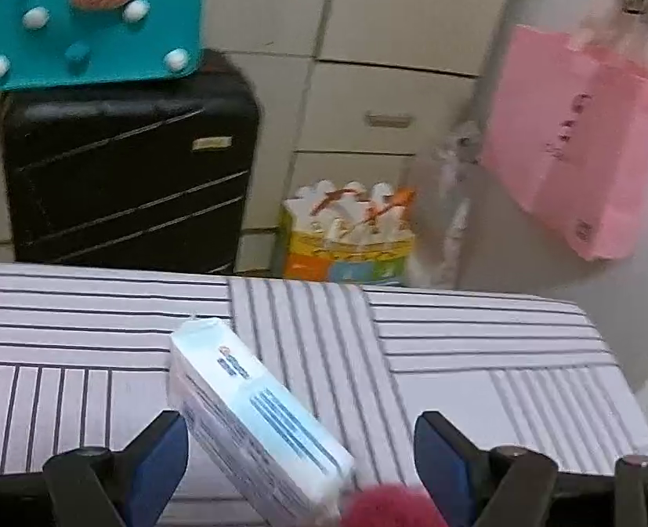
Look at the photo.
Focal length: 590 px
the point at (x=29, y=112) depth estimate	641 millimetres
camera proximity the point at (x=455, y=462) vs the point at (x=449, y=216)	The point at (x=455, y=462)
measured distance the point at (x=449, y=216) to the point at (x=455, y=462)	1023 millimetres
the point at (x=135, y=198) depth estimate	763 millimetres
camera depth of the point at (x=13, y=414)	203 millimetres
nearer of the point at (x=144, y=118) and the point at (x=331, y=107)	The point at (x=144, y=118)
